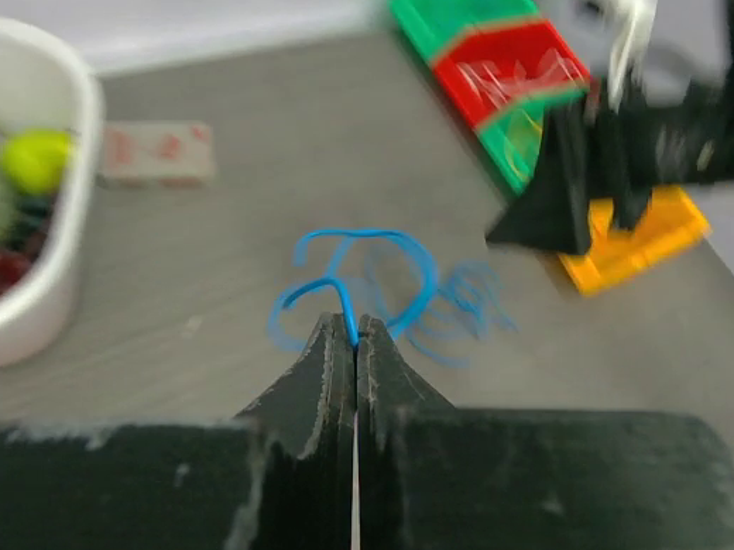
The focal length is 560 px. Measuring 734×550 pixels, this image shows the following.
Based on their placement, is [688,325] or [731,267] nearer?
[688,325]

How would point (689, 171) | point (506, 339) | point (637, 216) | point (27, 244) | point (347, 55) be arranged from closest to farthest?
point (689, 171), point (637, 216), point (27, 244), point (506, 339), point (347, 55)

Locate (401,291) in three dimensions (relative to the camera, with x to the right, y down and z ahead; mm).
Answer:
(37, 17, 603)

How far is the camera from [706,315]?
0.702 meters

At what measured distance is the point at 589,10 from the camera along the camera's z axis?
0.328 meters

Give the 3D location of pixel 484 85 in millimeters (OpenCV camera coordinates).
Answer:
(157, -254, 732)

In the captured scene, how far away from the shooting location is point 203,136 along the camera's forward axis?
0.594 metres

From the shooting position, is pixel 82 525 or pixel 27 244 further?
pixel 27 244

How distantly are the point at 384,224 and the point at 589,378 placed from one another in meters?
0.285

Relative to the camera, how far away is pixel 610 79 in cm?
34.9

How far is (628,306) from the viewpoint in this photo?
0.676m

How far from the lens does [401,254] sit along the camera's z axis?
62.4 centimetres

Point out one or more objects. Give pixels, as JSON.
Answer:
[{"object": "thin blue cable", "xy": [384, 250]}]

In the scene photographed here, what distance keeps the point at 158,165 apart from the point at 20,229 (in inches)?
5.90

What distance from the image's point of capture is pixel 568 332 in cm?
63.7

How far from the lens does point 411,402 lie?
0.087 metres

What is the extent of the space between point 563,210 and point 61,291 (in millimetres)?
385

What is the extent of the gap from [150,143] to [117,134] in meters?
0.034
